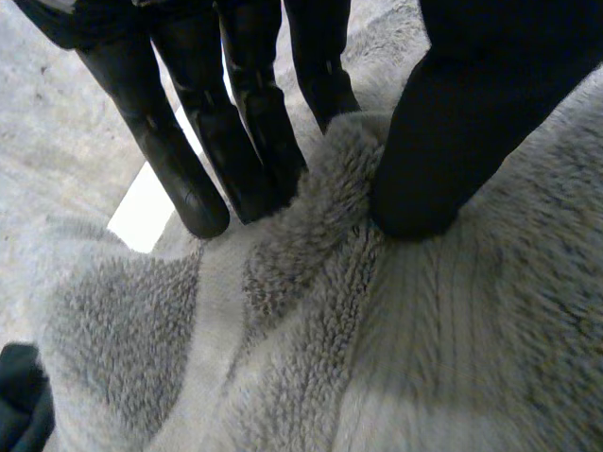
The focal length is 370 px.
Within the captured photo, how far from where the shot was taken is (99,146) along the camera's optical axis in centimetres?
52.6

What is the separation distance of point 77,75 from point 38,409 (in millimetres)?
493

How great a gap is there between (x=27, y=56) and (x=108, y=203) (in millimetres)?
211

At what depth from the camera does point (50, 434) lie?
0.570 feet

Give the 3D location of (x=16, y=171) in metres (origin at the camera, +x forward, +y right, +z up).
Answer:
(0.455, -0.351, 0.067)

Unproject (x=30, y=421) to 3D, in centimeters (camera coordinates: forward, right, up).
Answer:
(17.4, -12.8, -9.3)

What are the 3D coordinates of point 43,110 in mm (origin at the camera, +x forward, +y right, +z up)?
(485, -339, 152)

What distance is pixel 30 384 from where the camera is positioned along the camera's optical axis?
0.624ft

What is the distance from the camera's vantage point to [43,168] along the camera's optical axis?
18.68 inches

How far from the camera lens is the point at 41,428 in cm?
17.3

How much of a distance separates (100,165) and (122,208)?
0.082 m

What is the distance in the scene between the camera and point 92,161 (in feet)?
1.694

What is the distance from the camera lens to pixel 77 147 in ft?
1.657

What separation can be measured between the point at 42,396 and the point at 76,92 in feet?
1.528

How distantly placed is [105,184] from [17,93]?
0.486 ft

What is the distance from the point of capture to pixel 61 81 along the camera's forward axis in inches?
19.88

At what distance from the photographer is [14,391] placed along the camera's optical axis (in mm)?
185
